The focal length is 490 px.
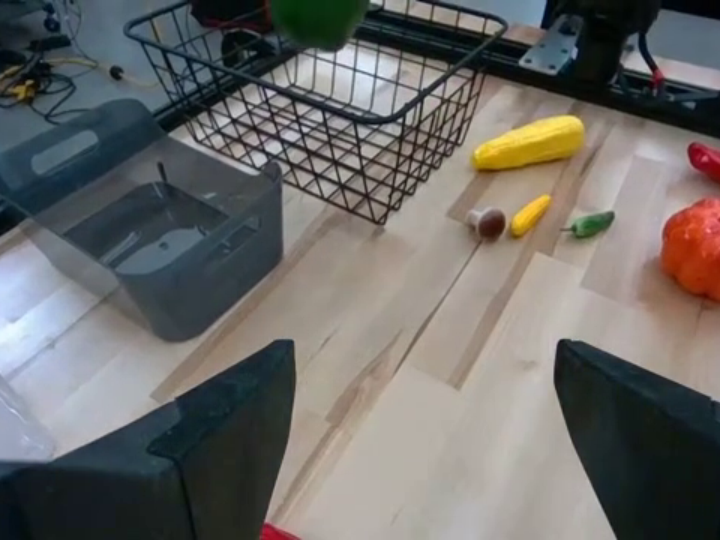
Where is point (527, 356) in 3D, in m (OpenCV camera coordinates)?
(0.119, 0.062, 0.340)

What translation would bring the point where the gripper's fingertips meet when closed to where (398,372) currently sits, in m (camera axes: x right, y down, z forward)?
(0.011, 0.051, 0.225)

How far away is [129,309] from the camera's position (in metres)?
0.346

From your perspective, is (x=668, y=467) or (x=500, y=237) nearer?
(x=668, y=467)

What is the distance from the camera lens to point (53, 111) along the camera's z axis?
220.7cm

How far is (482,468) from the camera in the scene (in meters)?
0.288

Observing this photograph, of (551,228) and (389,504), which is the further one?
(551,228)

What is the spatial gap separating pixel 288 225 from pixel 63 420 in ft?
0.725

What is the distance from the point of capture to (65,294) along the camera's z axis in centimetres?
38.8

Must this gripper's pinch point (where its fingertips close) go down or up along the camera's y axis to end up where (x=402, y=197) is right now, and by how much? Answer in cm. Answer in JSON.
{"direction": "up", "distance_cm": 8.8}

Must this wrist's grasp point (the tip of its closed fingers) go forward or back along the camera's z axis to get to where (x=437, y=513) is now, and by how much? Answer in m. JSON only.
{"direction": "forward", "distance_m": 0.163}

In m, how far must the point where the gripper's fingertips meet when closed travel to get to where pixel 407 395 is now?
0.223

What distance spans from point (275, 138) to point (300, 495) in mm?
368

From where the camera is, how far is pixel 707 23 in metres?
0.744

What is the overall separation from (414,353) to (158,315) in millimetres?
176

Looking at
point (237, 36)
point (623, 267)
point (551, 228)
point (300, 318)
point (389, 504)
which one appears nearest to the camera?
point (389, 504)

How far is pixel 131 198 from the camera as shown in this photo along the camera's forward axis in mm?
462

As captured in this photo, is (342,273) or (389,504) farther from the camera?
(342,273)

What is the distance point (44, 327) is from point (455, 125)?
432 millimetres

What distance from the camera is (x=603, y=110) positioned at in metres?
0.561

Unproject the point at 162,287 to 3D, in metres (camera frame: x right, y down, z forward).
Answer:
(-0.122, 0.011, 0.306)

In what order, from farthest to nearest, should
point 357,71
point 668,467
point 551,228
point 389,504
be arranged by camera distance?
point 357,71
point 551,228
point 389,504
point 668,467

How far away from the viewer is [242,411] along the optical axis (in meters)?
0.076

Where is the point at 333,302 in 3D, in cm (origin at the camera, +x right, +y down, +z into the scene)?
(-2.0, 2.5, 37.8)

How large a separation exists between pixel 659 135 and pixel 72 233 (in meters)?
0.604

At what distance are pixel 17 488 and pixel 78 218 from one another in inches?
18.47

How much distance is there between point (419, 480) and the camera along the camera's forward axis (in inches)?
11.21
